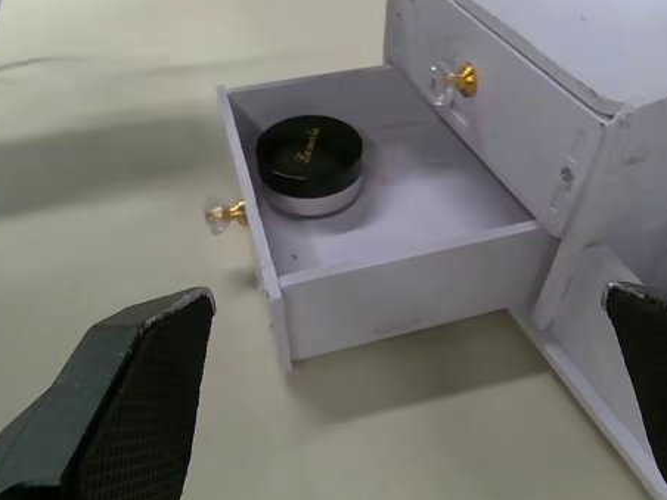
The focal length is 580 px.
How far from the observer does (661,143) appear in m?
0.189

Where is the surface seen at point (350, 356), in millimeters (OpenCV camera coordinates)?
(7, 46, 249)

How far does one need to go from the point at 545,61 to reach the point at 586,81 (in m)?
0.020

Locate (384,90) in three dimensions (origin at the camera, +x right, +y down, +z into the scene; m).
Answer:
(0.028, -0.088, 0.317)

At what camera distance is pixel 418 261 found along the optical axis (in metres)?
0.219

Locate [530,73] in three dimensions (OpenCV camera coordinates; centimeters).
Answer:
(7.1, -6.3, 20.3)

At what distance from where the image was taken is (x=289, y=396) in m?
0.234

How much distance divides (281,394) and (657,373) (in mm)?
170

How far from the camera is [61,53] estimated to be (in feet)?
1.412

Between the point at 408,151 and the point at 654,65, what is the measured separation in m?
0.155

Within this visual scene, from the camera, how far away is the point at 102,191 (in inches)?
12.67

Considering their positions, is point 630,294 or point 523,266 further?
point 523,266

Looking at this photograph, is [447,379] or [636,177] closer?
[636,177]

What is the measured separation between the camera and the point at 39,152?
34.7 cm

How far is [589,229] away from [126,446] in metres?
0.188

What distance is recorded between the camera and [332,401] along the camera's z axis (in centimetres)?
23.3

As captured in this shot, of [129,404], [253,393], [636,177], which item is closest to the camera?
[129,404]

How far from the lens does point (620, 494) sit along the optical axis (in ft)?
0.679

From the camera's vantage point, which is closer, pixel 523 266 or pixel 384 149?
pixel 523 266

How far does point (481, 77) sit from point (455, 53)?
0.022m

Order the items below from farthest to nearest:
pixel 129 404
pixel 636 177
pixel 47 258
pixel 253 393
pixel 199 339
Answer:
pixel 47 258 → pixel 253 393 → pixel 636 177 → pixel 199 339 → pixel 129 404

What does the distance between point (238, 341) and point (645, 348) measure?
0.188m

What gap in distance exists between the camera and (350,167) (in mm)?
278
